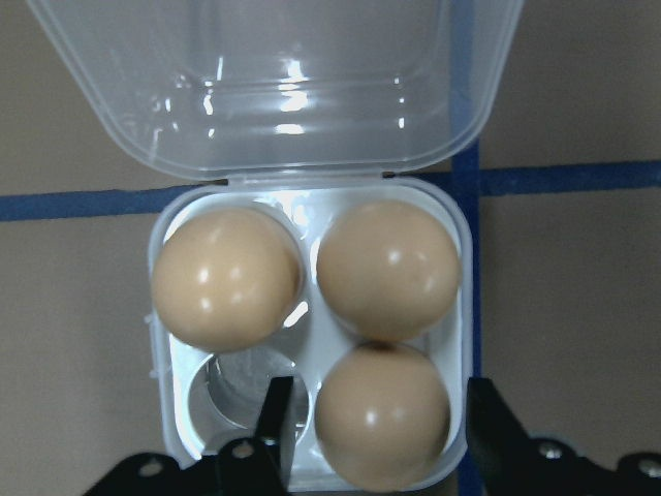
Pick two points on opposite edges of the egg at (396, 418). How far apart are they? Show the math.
True size ≈ 4.0 cm
Opposite edges: (314, 414), (449, 421)
Apparent size = √((449 − 314)² + (421 − 414)²) = 135 px
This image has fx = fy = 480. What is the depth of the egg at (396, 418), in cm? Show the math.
Depth = focal length × true size ÷ apparent size = 480 × 4.0 ÷ 135 = 14.2 cm
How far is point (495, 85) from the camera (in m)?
0.173
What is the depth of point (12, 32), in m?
0.176
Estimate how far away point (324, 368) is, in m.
0.161
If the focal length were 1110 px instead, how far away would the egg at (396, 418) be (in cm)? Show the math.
Depth = focal length × true size ÷ apparent size = 1110 × 4.0 ÷ 135 = 32.9 cm
